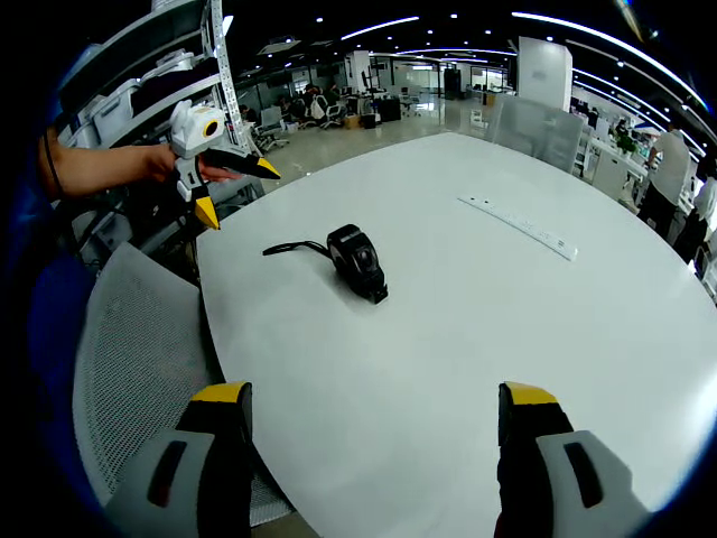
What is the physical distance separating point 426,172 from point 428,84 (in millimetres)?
6291

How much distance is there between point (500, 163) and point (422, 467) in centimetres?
85.6

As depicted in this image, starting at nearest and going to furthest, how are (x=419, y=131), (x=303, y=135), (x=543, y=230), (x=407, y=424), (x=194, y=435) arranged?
(x=194, y=435) < (x=407, y=424) < (x=543, y=230) < (x=419, y=131) < (x=303, y=135)

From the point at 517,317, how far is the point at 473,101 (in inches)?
263.37

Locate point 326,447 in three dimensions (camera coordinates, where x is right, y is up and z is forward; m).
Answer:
(-0.045, -0.185, 0.203)

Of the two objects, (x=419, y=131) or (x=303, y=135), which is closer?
(x=419, y=131)

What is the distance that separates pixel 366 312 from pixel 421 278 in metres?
0.099

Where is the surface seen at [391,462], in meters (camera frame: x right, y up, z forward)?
(0.023, -0.192, 0.187)

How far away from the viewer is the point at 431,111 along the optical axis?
181.70 inches

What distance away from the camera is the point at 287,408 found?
0.777ft

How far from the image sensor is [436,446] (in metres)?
0.193

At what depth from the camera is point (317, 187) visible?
0.618m

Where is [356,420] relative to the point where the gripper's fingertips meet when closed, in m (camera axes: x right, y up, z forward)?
(-0.017, -0.097, 0.098)

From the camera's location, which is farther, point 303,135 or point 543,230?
point 303,135

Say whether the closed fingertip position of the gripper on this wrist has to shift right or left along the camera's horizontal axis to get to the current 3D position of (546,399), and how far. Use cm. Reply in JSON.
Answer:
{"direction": "right", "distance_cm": 7.7}

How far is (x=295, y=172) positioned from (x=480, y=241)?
10.079 ft

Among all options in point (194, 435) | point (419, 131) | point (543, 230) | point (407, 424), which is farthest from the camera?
point (419, 131)

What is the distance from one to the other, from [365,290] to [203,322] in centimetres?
31.1

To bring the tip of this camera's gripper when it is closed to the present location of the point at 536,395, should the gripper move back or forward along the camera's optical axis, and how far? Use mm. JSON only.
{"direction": "back", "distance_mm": 46}

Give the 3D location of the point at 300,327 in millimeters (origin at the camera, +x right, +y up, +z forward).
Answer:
(-94, -74, 316)

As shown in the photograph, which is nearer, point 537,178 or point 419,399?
point 419,399

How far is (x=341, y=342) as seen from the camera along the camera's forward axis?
0.967 ft

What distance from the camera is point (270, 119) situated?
3692 mm

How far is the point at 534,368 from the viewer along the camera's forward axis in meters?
0.229

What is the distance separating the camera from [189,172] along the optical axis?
23.5cm

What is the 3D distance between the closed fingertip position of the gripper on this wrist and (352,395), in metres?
0.143

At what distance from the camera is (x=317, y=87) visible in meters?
4.264
